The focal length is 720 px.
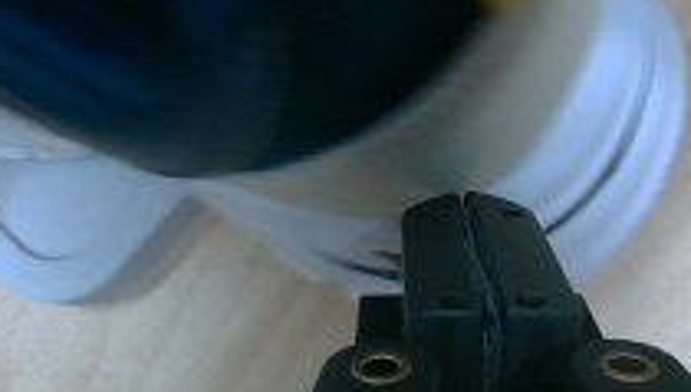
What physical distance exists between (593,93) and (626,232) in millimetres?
32

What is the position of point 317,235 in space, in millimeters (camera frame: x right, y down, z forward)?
(-6, 9, 156)

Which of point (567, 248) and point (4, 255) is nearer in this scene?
point (567, 248)

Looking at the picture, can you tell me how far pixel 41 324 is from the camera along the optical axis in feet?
0.582

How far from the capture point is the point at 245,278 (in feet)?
0.558

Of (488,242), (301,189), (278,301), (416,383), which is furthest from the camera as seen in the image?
(278,301)

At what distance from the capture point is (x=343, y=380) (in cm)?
7.4

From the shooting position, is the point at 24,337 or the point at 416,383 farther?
the point at 24,337

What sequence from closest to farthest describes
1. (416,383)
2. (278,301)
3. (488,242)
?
1. (416,383)
2. (488,242)
3. (278,301)

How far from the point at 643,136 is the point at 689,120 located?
16 millimetres

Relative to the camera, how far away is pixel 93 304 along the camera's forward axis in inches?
6.92

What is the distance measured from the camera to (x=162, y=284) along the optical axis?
6.83 inches

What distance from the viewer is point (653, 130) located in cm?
15.2

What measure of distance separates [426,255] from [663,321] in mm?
81

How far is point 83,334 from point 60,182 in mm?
36

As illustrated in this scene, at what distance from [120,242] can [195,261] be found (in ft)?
0.057

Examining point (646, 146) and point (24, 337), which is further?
point (24, 337)

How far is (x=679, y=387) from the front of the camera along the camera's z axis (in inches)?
2.72

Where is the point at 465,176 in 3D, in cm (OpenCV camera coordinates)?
(2.4, -0.4, 14.4)

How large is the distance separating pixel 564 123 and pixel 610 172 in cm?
1.5

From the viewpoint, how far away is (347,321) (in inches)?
6.44

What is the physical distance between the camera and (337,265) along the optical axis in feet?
0.526

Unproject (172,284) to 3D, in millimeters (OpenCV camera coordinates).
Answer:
(-41, 21, 173)
